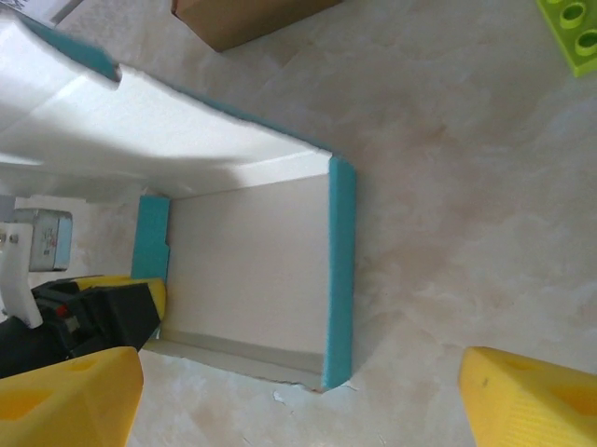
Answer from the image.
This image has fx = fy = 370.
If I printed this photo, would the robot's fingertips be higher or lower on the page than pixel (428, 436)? higher
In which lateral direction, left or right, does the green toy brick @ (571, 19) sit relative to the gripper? right
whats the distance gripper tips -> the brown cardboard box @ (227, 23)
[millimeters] 297
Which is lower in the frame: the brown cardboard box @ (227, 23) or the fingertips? the fingertips
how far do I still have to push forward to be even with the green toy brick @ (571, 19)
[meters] 0.124
